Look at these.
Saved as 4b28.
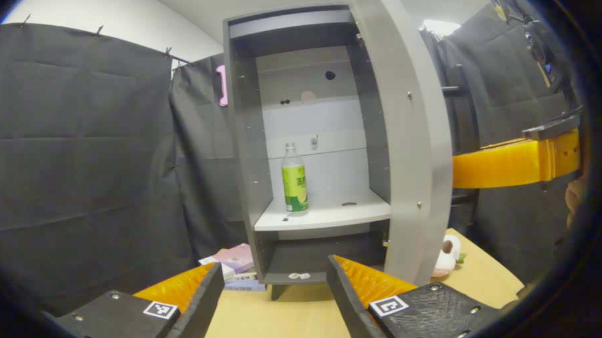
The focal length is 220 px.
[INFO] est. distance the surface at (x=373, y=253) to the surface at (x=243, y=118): 64.9 cm.
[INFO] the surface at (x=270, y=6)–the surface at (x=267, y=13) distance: 228.2 cm.
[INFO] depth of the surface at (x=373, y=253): 65.3 cm.
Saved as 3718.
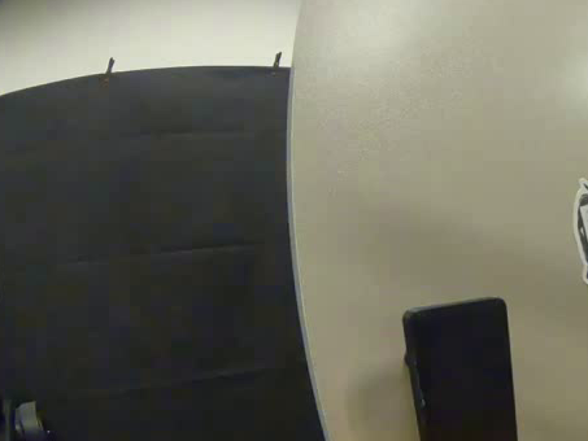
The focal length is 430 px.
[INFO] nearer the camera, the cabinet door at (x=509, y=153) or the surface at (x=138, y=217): The cabinet door at (x=509, y=153).
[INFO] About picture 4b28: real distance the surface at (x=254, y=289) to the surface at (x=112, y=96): 126.7 cm.
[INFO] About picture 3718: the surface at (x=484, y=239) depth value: 12.9 cm.
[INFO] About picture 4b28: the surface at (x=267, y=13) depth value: 45.1 cm.
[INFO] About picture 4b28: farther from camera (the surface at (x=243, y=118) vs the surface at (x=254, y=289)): The surface at (x=254, y=289).
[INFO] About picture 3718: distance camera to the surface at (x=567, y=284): 13.1 cm.
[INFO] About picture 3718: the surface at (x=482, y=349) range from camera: 9.8 cm.
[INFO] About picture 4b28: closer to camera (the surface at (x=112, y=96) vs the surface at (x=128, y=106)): The surface at (x=112, y=96).
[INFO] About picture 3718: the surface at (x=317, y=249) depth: 11.5 cm.
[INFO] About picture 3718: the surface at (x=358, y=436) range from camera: 10.5 cm.
